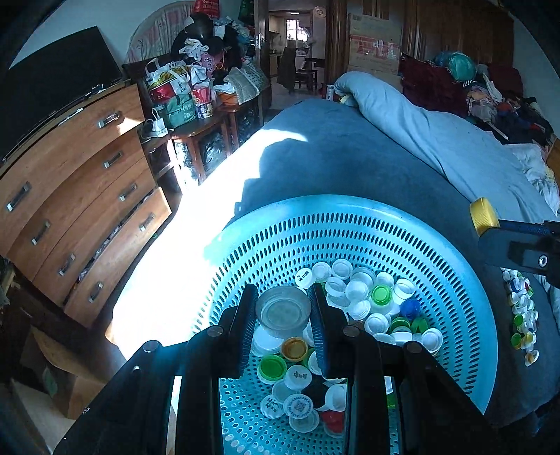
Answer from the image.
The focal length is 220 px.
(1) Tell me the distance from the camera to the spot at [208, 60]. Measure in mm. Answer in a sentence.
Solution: Seen from the camera, the spot at [208, 60] lies at a depth of 985 millimetres.
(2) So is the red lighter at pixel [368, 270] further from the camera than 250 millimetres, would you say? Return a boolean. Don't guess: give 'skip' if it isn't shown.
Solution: skip
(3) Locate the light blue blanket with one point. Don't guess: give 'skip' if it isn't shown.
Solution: [437, 140]
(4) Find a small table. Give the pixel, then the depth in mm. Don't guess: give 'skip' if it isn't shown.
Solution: [210, 119], 1041 millimetres
